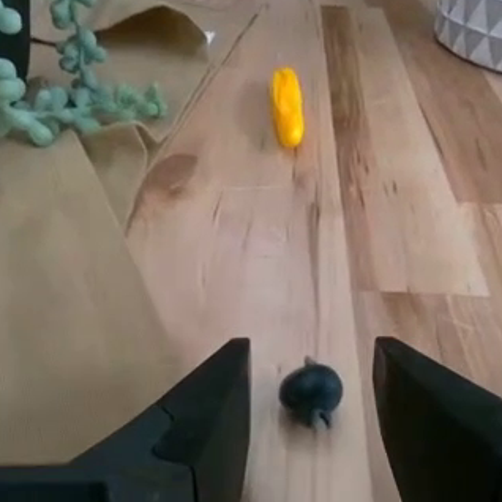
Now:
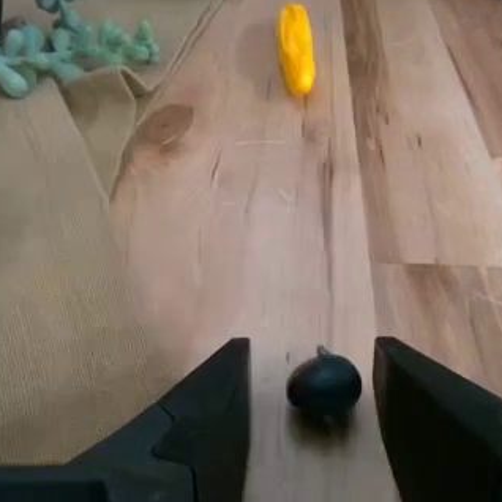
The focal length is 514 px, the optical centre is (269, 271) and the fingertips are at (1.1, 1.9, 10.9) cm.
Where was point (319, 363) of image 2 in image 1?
[308, 371]
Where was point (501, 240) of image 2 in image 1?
[464, 273]
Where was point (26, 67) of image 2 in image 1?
[51, 120]
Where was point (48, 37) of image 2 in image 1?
[69, 95]
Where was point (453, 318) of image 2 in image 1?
[422, 336]
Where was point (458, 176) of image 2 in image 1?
[428, 218]
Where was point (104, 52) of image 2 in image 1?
[119, 109]
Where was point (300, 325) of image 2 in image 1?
[290, 341]
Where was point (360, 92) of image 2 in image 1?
[343, 145]
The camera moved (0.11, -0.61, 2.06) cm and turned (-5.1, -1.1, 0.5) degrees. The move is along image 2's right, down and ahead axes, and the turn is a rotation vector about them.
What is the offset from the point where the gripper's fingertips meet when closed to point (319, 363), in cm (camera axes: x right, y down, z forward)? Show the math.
In image 1: (308, 371)
Lens distortion: small
With the camera's turn undone = (308, 371) rotated by (5.1, 1.1, -0.5) degrees = (318, 324)
Shift in y = 324 - 363 = -39 px
Pixels from centre = 324 - 271 = 53 px
Depth = (focal length · move down - pixels from centre · move ahead) / shift = (514 · (-0.61) - 53 · 2.06) / (-39) = (-313.54 - 109.18) / (-39) = -422.72 / (-39) = 10.8 cm
Right of the camera = (x - centre x) · depth / focal length = (319 - 269) · 10.8 / 514 = 1.1 cm
Down from the camera = (y - centre y) · depth / focal length = (363 - 271) · 10.8 / 514 = 1.9 cm
From the fingertips = (right, down, depth) - fingertips = (1.1, 1.9, 10.8) - (1.1, 1.9, 10.9) = (0.0, 0.0, -0.1) cm
If I closed now, would that point be between the fingertips? yes
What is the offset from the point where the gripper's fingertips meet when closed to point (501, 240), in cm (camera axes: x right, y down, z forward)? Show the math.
In image 1: (464, 273)
Lens distortion: small
With the camera's turn undone = (464, 273) rotated by (5.1, 1.1, -0.5) degrees = (476, 225)
Shift in x = 476 - 501 = -25 px
Pixels from centre = 476 - 269 = 207 px
Depth = (focal length · move right - pixels from centre · move ahead) / shift = (514 · 0.11 - 207 · 2.06) / (-25) = (56.54 - 426.42) / (-25) = -369.88 / (-25) = 14.8 cm
Right of the camera = (x - centre x) · depth / focal length = (501 - 269) · 14.8 / 514 = 6.7 cm
Down from the camera = (y - centre y) · depth / focal length = (240 - 271) · 14.8 / 514 = -0.9 cm
From the fingertips = (right, down, depth) - fingertips = (6.7, -0.9, 14.8) - (1.1, 1.9, 10.9) = (5.6, -2.8, 3.9) cm
If I closed now, would that point be between the fingertips? no
